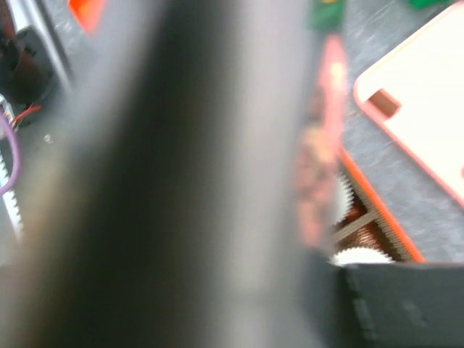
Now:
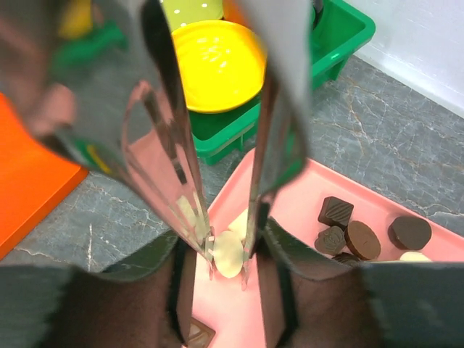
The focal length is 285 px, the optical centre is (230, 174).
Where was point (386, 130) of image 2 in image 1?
out of view
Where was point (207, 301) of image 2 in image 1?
[395, 93]
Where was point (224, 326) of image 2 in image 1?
[403, 110]
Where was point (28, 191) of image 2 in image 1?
out of view
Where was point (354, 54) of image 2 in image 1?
out of view
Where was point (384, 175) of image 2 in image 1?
out of view
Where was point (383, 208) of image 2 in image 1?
out of view
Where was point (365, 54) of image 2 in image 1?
out of view
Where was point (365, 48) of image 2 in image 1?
out of view
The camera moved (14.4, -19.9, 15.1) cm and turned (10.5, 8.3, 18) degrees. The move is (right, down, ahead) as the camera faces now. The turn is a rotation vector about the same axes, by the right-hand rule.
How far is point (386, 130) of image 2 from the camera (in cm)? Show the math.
In image 1: out of view, so can't triangulate
Depth by eye ~ 32.0 cm
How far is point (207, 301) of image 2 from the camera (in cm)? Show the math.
In image 1: (395, 93)
Lens distortion: small
Corrected for the turn = (395, 93) rotated by (-10.5, -8.3, -18) degrees = (317, 114)
Disparity in y = 114 - 301 = -187 px
Pixels from centre = 114 - 174 = -60 px
Depth = (focal length * move down - pixels from centre * move ahead) / disparity = (285 * (-19.9) - (-60) * 15.1) / (-187) = (-5671.5 - (-906)) / (-187) = -4765.5 / (-187) = 25.5 cm
